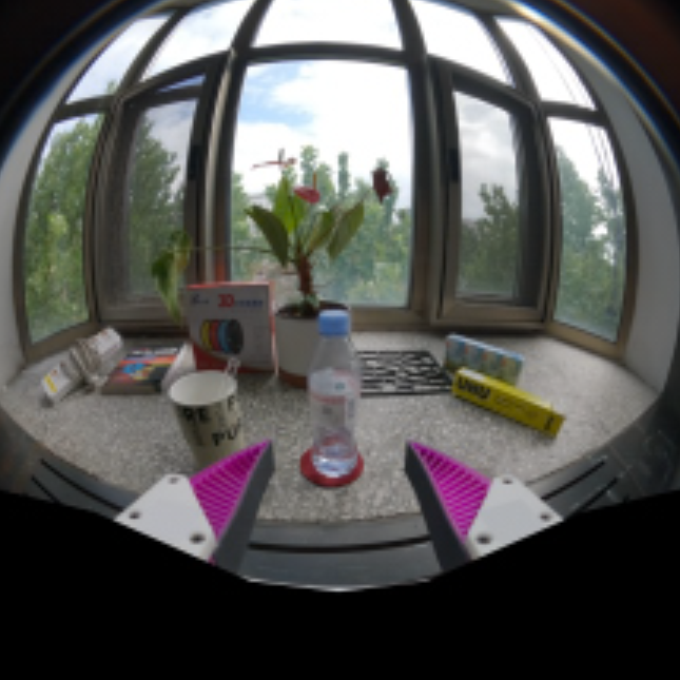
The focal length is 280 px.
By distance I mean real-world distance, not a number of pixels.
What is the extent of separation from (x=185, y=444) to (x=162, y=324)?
624mm

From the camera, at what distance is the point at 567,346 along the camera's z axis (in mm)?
843

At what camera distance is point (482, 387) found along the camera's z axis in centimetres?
49.3

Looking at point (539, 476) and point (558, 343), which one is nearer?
point (539, 476)

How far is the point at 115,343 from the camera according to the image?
57.8 centimetres

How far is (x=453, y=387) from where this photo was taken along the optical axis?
543mm

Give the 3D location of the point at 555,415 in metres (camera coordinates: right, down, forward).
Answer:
(0.396, 0.139, 0.376)

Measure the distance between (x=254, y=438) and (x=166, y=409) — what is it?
215 mm

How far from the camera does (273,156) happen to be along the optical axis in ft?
2.463

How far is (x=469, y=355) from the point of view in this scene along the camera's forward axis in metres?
0.608

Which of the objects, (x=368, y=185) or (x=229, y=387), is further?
(x=368, y=185)

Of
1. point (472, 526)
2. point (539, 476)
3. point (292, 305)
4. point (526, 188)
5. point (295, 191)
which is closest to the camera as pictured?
point (472, 526)

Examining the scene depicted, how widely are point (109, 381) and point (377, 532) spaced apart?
0.661 m

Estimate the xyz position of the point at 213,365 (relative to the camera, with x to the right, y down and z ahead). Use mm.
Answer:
(-308, 61, 623)

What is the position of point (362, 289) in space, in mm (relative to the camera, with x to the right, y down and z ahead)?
(77, -176, 949)

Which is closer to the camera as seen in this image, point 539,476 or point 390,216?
point 539,476

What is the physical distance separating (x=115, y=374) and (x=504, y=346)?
1.180 m

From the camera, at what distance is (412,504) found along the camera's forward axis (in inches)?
11.55

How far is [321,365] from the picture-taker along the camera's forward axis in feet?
0.947

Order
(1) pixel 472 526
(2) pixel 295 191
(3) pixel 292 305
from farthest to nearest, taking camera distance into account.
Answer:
(3) pixel 292 305 > (2) pixel 295 191 > (1) pixel 472 526

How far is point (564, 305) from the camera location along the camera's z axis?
91.5cm

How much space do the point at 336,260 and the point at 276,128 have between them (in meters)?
0.533

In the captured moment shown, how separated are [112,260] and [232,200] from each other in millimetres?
575
